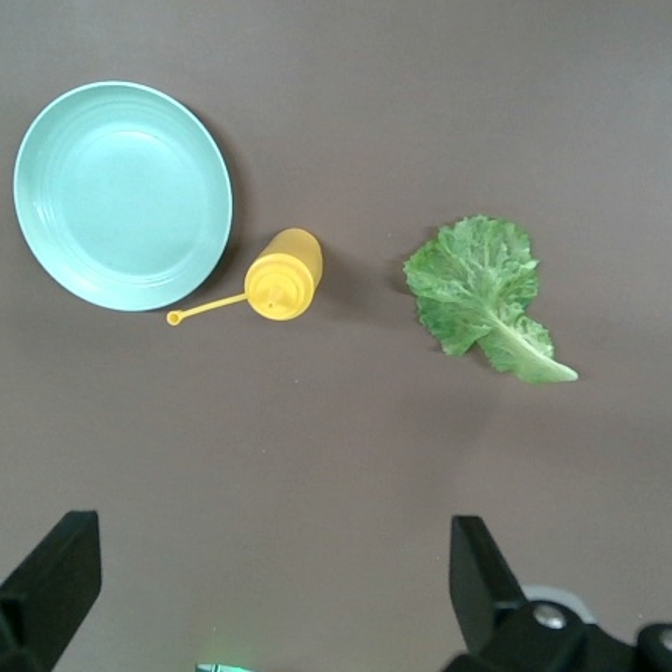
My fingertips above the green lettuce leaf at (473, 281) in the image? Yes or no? No.
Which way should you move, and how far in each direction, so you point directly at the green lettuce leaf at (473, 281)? 15 cm right, 4 cm up.
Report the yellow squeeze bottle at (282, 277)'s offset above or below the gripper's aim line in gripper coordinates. 5 cm up.
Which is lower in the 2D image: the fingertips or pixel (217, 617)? Pixel (217, 617).
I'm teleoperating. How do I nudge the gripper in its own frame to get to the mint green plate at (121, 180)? 16 cm left, 13 cm up, 39 cm forward.
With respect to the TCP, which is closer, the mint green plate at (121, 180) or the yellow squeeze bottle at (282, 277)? The yellow squeeze bottle.
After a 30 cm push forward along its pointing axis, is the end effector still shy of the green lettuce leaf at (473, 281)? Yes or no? Yes.
